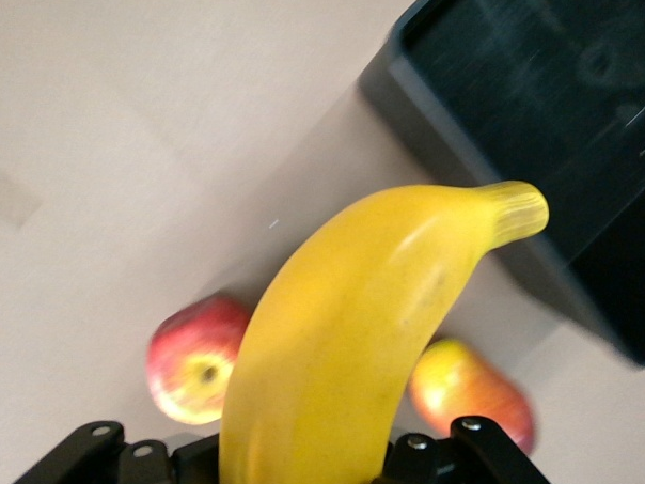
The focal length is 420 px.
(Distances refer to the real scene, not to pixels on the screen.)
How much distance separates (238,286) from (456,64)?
0.701ft

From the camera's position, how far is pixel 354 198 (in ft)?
0.946

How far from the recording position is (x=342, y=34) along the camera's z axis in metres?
0.267

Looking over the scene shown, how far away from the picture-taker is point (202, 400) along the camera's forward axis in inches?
9.23

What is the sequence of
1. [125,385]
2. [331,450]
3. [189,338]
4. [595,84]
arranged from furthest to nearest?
[595,84], [125,385], [189,338], [331,450]

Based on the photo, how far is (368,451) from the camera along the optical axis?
0.295 feet

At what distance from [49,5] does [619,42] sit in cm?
37.9

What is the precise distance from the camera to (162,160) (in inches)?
10.29

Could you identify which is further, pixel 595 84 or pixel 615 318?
pixel 595 84

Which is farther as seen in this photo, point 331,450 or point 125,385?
point 125,385

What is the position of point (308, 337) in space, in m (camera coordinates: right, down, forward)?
(-0.003, 0.021, 0.093)

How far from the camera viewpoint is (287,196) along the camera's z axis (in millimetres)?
280

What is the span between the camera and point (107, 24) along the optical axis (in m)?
0.242

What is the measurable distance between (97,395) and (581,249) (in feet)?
1.233

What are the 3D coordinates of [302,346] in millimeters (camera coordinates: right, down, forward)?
(-4, 23, 92)

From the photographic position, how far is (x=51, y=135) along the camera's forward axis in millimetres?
247

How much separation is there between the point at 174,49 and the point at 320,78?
0.298 feet

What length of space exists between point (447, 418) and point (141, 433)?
8.52 inches

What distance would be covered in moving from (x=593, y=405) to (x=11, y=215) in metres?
0.472

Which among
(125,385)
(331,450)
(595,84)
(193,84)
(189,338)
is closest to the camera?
(331,450)

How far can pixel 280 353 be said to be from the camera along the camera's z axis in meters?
0.095

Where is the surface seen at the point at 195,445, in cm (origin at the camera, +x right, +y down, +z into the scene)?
(-3.3, 5.3, 10.7)

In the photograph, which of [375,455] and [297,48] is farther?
[297,48]
